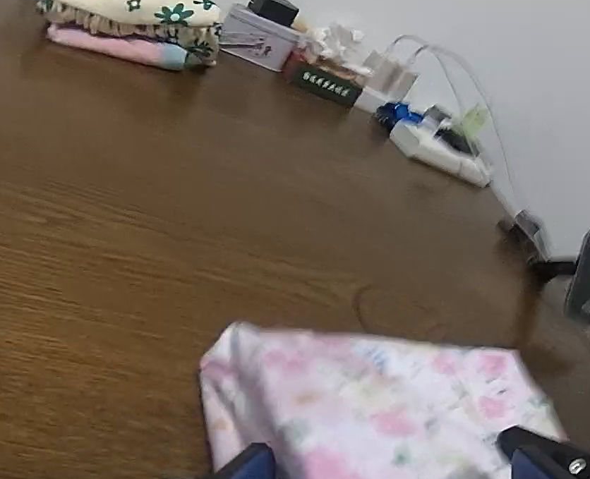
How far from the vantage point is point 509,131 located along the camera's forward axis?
2.983 feet

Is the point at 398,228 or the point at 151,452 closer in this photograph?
the point at 151,452

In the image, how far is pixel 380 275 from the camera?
34.5 centimetres

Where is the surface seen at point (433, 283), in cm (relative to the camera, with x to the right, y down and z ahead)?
(10.3, 3.2, 37.7)

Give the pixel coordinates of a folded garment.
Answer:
(389,441)

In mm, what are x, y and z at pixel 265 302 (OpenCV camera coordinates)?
(-16, 32, 268)

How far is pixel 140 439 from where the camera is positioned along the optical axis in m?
0.17

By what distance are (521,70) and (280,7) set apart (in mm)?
449

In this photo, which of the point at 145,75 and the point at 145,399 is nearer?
the point at 145,399

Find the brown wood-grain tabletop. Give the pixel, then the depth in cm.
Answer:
[43, 258], 21.9 cm

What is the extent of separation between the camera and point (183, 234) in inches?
11.09

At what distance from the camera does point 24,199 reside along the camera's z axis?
0.800ft

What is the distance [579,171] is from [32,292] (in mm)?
1061

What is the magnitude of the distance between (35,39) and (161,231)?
323mm

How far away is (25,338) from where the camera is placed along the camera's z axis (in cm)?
18.1

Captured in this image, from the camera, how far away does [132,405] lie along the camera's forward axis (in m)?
0.18

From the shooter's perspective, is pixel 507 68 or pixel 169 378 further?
pixel 507 68

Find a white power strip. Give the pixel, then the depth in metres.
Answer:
(442,149), 0.689 metres

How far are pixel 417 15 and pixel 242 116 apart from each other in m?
0.44

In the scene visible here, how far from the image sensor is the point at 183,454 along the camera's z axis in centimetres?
17.3
